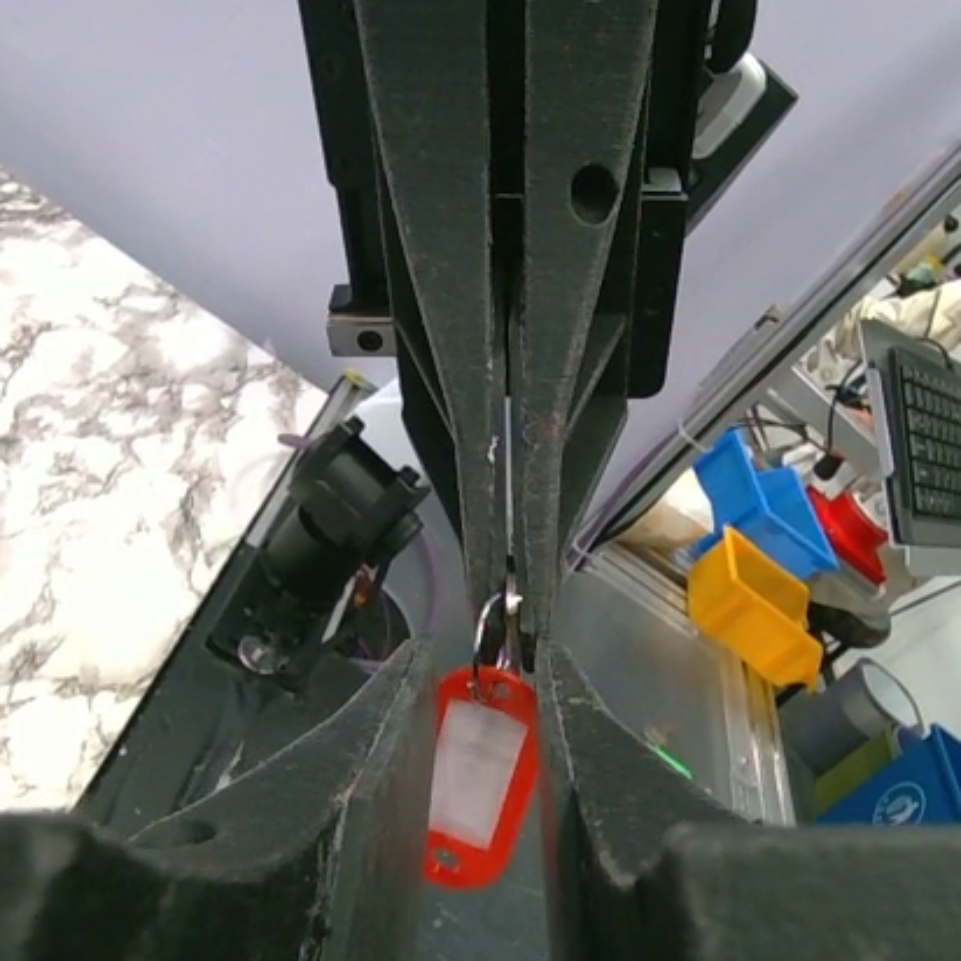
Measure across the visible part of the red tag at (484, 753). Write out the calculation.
Actual size: about 3.4 cm
Endpoints: (475, 886), (491, 668)
Apparent size = sqrt((491 - 475)^2 + (886 - 668)^2) = 219 px
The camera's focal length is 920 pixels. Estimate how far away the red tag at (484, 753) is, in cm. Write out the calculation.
Distance = focal length * actual size / apparent size = 920 * 3.4 / 219 = 14.3 cm
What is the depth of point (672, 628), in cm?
100.8
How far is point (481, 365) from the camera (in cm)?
15.3
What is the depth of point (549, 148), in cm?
15.0
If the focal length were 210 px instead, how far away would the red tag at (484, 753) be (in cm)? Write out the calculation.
Distance = focal length * actual size / apparent size = 210 * 3.4 / 219 = 3.3 cm
